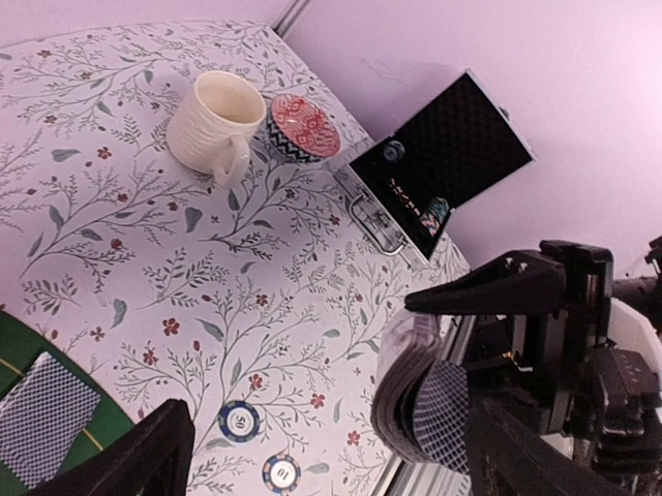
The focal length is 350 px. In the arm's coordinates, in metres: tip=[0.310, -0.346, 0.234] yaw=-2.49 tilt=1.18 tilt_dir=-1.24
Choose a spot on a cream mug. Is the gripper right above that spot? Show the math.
Cream mug: pixel (217, 119)
Where the gripper would land: (165, 433)
Offset right in the picture ≈ -0.037 m (measured parallel to the ground, though from here the point appears right of the landing spot)
Offset up in the picture ≈ 0.281 m
Picture right, in the arm's axes = (cos(yaw), sin(yaw)) = (cos(-2.49), sin(-2.49)) = (-0.795, -0.606)
Picture up, in the arm's axes = (-sin(yaw), cos(yaw)) = (0.606, -0.795)
Move = offset right × picture right + offset up × picture up = -0.037 × (-0.795, -0.606) + 0.281 × (0.606, -0.795) = (0.200, -0.201) m
Target = tip + move = (0.310, -0.346) + (0.200, -0.201) = (0.510, -0.547) m
Length of the move = √(0.200² + (-0.201)²) = 0.284 m
Lined up (within 0.02 m)? 0.284 ≥ 0.02, so no
